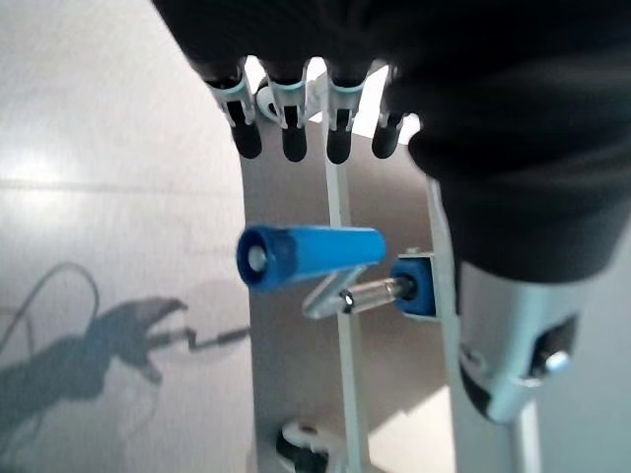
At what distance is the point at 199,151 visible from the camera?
62.3 centimetres

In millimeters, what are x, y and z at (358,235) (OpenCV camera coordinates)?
(16, -9, 141)

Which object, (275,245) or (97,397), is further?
(97,397)

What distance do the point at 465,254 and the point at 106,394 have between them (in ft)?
1.898

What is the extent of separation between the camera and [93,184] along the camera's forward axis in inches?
19.59

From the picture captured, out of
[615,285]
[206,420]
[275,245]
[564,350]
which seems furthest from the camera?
[206,420]

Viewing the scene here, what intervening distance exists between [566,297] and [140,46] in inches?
29.76

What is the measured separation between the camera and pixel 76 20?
0.515 meters

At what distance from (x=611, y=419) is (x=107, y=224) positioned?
0.621 m

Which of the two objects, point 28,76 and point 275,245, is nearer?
point 275,245

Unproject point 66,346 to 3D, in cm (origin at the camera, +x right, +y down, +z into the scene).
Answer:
(-37.0, 13.4, 44.9)

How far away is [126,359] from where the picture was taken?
493 millimetres

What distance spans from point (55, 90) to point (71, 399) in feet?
1.541

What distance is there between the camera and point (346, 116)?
14.6 centimetres

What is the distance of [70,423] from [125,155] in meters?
0.421

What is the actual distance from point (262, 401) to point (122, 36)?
2.413 ft

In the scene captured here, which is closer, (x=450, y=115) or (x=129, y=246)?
(x=450, y=115)

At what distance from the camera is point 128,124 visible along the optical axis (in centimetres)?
54.6

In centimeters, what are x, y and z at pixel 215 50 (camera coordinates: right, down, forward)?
(-2.7, -5.2, 7.9)

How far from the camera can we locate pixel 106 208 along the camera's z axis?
0.505m

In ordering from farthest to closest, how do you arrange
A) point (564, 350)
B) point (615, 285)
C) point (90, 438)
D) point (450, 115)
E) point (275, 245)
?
point (90, 438)
point (615, 285)
point (275, 245)
point (564, 350)
point (450, 115)

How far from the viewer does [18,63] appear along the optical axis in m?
0.454

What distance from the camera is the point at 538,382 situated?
0.076m
